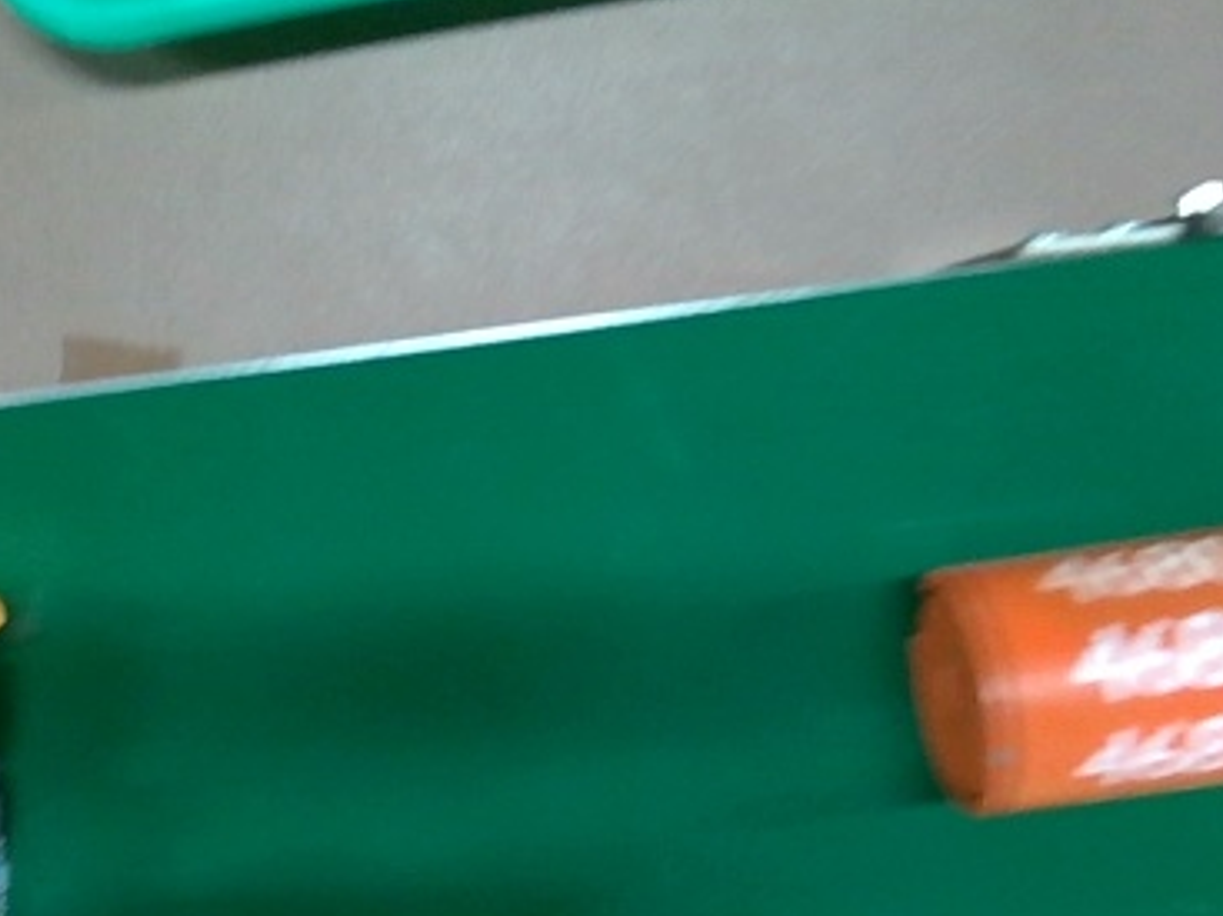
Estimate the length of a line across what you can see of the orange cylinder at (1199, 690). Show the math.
True size: about 4.4 cm
Edge pixels: (1178, 537), (1213, 781)
Apparent size = sqrt((1213 - 1178)^2 + (781 - 537)^2) = 246 px
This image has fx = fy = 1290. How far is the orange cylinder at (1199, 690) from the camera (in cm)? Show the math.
Distance from the camera = focal length * true size / apparent size = 1290 * 4.4 / 246 = 23.1 cm
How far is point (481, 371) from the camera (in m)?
0.243
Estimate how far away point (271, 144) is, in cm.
30.5
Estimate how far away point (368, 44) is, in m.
0.302
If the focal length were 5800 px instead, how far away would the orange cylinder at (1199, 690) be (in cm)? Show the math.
Distance from the camera = focal length * true size / apparent size = 5800 * 4.4 / 246 = 103.7 cm
